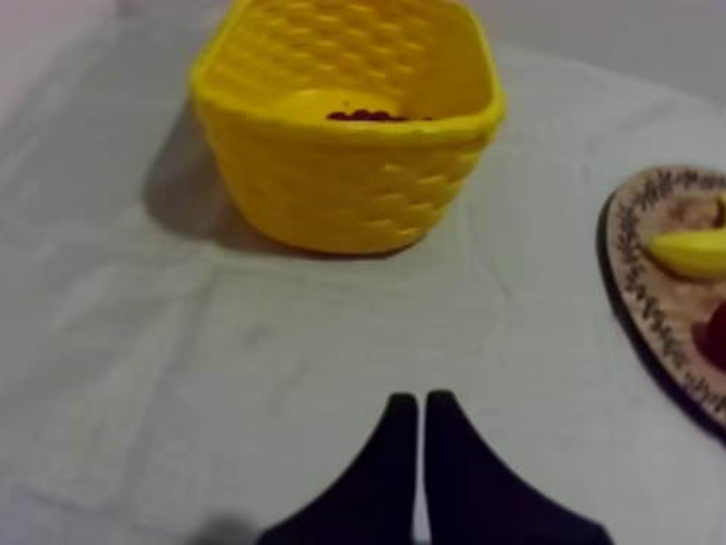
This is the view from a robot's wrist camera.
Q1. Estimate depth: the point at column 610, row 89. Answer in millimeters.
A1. 597 mm

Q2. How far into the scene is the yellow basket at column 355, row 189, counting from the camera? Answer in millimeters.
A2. 312 mm

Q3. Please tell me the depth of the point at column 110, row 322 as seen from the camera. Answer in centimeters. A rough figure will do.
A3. 32 cm

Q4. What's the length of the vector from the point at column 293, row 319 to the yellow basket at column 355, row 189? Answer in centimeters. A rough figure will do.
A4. 9 cm

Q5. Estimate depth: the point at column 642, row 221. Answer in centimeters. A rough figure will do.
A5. 41 cm

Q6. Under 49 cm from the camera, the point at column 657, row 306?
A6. Yep

